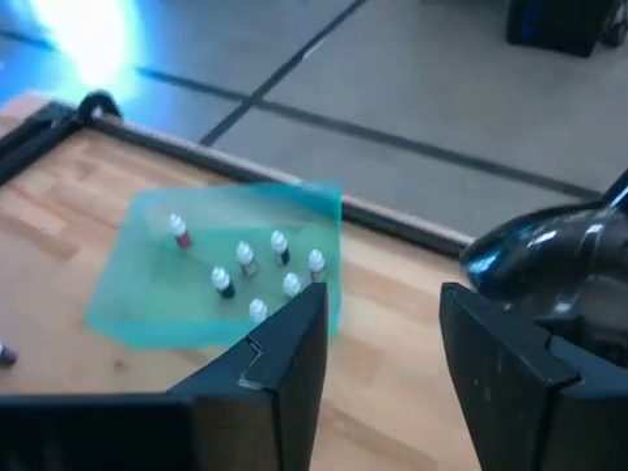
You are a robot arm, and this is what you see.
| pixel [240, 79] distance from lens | 8 ft |
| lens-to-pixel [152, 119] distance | 7 ft |
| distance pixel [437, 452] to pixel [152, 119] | 7 ft |
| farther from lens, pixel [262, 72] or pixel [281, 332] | Pixel [262, 72] |
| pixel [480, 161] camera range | 6 ft |
